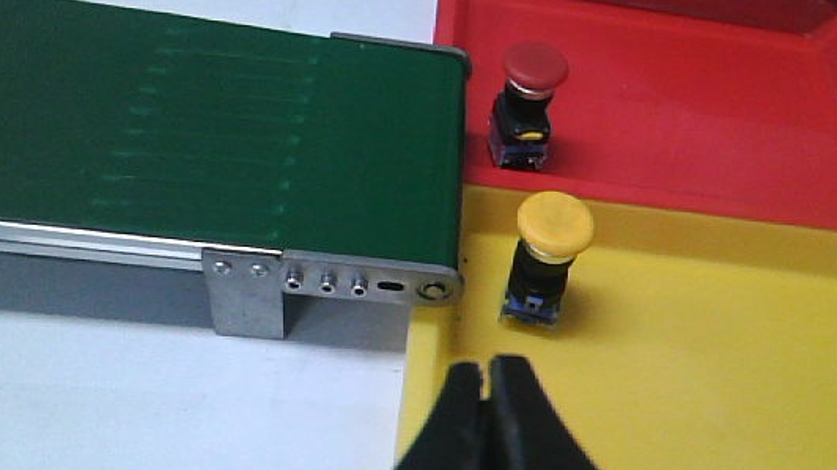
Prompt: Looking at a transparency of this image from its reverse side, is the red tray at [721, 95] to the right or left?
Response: left

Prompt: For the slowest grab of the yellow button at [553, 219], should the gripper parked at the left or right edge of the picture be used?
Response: left

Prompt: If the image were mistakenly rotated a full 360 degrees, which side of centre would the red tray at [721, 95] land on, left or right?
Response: right

